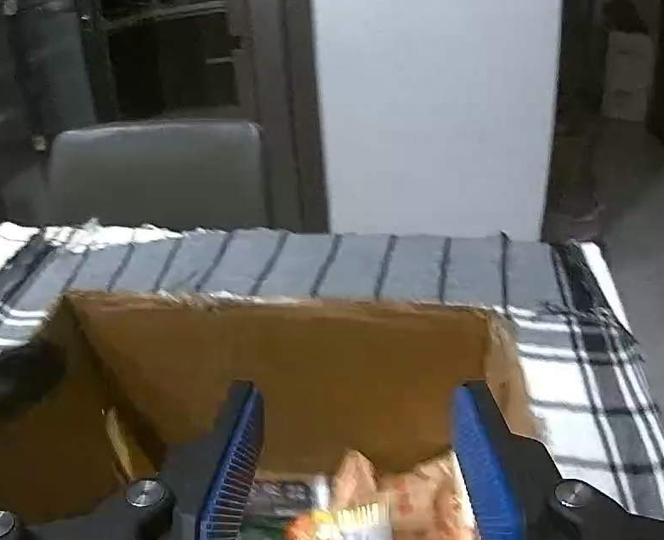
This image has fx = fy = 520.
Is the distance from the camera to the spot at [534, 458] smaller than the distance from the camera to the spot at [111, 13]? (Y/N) Y
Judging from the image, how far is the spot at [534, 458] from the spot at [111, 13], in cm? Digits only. 390
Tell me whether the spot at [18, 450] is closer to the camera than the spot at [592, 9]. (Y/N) Y
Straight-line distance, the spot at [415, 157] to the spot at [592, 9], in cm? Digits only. 252
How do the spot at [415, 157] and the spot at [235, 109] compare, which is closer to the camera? spot at [415, 157]
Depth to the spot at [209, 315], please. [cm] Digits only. 25
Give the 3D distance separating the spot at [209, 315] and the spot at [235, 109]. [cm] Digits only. 320
